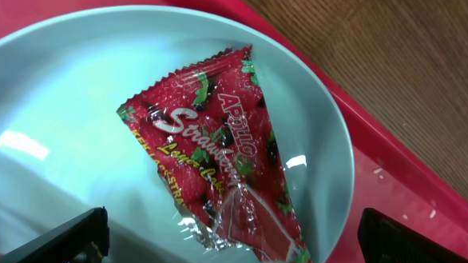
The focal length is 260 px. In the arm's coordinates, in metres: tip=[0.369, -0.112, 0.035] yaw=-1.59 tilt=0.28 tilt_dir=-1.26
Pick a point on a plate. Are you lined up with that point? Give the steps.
Plate: at (65, 161)
Spot straight below the gripper: (220, 189)
Offset right in the picture ≈ -0.065 m
Offset up in the picture ≈ 0.013 m
Picture right, in the arm's axes = (cos(yaw), sin(yaw)) = (cos(-1.59), sin(-1.59)) = (-0.019, -1.000)
Picture up, in the arm's axes = (-sin(yaw), cos(yaw)) = (1.000, -0.019)
Move = offset right × picture right + offset up × picture up = -0.065 × (-0.019, -1.000) + 0.013 × (1.000, -0.019) = (0.014, 0.065) m
New position = tip + move = (0.369, -0.112) + (0.014, 0.065) = (0.383, -0.047) m
Length of the move = √(0.014² + 0.065²) = 0.066 m
Lined up (within 0.02 m)? 0.066 ≥ 0.02, so no
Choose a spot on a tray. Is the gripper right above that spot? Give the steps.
Tray: at (400, 189)
Spot straight below the gripper: (220, 189)
Offset right in the picture ≈ 0.128 m
Offset up in the picture ≈ -0.033 m
Picture right, in the arm's axes = (cos(yaw), sin(yaw)) = (cos(-1.59), sin(-1.59)) = (-0.019, -1.000)
Picture up, in the arm's axes = (-sin(yaw), cos(yaw)) = (1.000, -0.019)
Move = offset right × picture right + offset up × picture up = 0.128 × (-0.019, -1.000) + (-0.033) × (1.000, -0.019) = (-0.035, -0.127) m
New position = tip + move = (0.369, -0.112) + (-0.035, -0.127) = (0.334, -0.239) m
Length of the move = √((-0.035)² + (-0.127)²) = 0.132 m
Lined up (within 0.02 m)? 0.132 ≥ 0.02, so no
